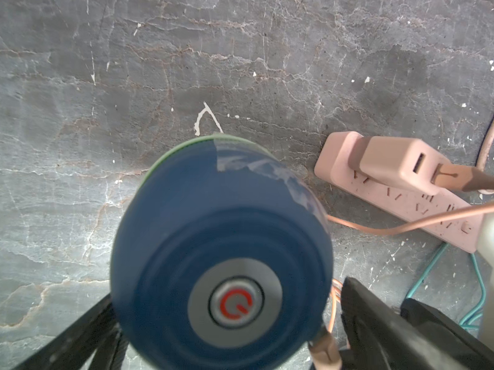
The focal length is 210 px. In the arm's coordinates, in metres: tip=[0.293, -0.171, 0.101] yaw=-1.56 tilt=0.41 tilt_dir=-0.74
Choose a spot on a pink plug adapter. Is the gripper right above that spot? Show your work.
Pink plug adapter: at (382, 168)
Going straight down, the gripper lands at: (238, 293)
Error right in the picture ≈ 0.111 m
Error up in the picture ≈ 0.046 m
Picture right, in the arm's axes = (cos(yaw), sin(yaw)) = (cos(-1.56), sin(-1.56)) = (0.011, -1.000)
Picture up, in the arm's axes = (-sin(yaw), cos(yaw)) = (1.000, 0.011)
Move = error right × picture right + error up × picture up = 0.111 × (0.011, -1.000) + 0.046 × (1.000, 0.011) = (0.047, -0.110) m
New position = tip + move = (0.293, -0.171) + (0.047, -0.110) = (0.340, -0.281) m
Distance to move = √(0.047² + (-0.110)²) = 0.120 m
Lined up (within 0.02 m)? 0.120 ≥ 0.02, so no
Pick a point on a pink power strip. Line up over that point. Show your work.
Pink power strip: at (412, 206)
Going straight down, the gripper lands at: (238, 293)
Error right in the picture ≈ 0.192 m
Error up in the picture ≈ 0.004 m
Picture right, in the arm's axes = (cos(yaw), sin(yaw)) = (cos(-1.56), sin(-1.56)) = (0.011, -1.000)
Picture up, in the arm's axes = (-sin(yaw), cos(yaw)) = (1.000, 0.011)
Move = error right × picture right + error up × picture up = 0.192 × (0.011, -1.000) + 0.004 × (1.000, 0.011) = (0.006, -0.192) m
New position = tip + move = (0.293, -0.171) + (0.006, -0.192) = (0.299, -0.363) m
Distance to move = √(0.006² + (-0.192)²) = 0.192 m
Lined up before moving (within 0.02 m)? 0.192 ≥ 0.02, so no
